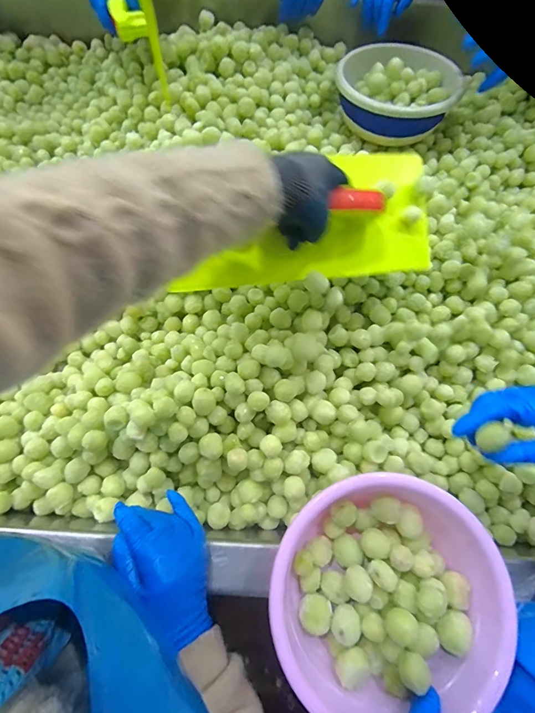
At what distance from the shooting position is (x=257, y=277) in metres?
0.428

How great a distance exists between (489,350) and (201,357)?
0.450 meters

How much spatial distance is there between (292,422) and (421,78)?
0.772 meters

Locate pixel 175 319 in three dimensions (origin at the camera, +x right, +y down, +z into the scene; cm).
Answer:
(-15.2, -6.1, 58.2)

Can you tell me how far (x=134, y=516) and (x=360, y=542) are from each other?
23.8cm

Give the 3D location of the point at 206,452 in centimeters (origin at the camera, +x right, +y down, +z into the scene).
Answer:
(-7.7, 12.1, 44.5)

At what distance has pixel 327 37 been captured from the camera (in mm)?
796

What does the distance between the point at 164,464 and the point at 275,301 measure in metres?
0.281

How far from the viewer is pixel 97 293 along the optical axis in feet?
0.752

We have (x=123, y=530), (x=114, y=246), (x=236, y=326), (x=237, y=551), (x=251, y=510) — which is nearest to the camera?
(x=114, y=246)

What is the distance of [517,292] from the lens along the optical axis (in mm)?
566

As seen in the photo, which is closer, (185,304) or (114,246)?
(114,246)

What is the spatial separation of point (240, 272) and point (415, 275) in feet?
1.060

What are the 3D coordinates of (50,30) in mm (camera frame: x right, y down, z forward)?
(-504, -759, 822)

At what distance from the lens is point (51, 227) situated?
186 millimetres

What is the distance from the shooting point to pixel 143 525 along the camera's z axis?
364 mm

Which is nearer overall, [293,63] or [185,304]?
[185,304]

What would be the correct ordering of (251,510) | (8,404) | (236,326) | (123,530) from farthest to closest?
(8,404), (236,326), (251,510), (123,530)

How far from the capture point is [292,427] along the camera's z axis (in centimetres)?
47.9

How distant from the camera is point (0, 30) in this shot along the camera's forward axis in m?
0.796

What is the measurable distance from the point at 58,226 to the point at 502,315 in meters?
0.605

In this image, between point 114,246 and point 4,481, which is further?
point 4,481

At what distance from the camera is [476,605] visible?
0.336m
